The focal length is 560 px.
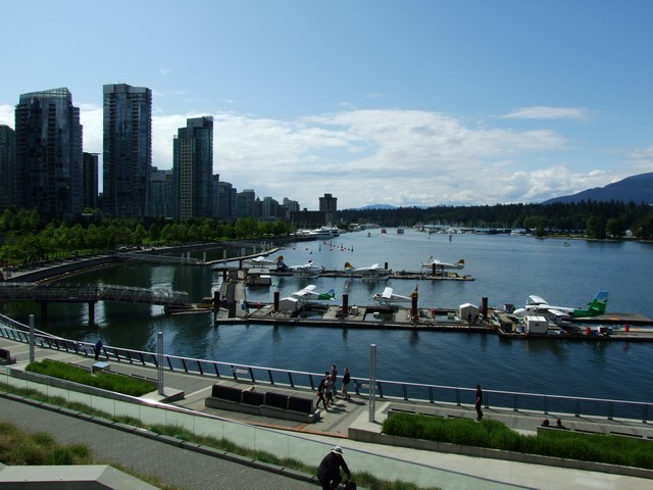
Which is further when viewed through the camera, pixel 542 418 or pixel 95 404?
pixel 542 418

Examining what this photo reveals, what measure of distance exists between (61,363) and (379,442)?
13.9 meters

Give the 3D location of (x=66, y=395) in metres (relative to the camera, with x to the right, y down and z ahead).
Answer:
(-7.61, 4.41, 16.42)

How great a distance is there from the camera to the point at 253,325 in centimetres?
4828

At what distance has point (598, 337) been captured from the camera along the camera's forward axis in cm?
4300

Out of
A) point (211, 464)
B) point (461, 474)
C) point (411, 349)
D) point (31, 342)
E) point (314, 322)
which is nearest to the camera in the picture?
point (461, 474)

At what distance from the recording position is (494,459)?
15.7m

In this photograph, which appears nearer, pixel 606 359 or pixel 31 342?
pixel 31 342

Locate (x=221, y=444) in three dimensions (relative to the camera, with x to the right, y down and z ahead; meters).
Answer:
(-2.43, 4.63, 13.00)

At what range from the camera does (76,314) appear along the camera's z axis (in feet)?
170

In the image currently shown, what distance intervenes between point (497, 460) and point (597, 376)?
2154 centimetres

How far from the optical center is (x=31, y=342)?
79.3ft

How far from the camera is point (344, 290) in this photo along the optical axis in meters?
71.8

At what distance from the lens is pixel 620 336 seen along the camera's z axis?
141 feet

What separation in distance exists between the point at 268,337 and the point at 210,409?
947 inches

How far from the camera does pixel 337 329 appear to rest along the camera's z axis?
1853 inches

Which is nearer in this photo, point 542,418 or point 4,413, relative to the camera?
point 4,413

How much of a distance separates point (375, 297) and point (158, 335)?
38.7 m

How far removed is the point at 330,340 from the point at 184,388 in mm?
21237

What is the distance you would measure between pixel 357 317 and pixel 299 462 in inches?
1524

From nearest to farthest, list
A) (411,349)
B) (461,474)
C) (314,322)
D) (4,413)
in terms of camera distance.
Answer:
(461,474), (4,413), (411,349), (314,322)

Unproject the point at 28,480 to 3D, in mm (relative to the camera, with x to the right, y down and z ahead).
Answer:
(-5450, 4295, 10227)

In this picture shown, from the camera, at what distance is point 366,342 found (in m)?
42.0
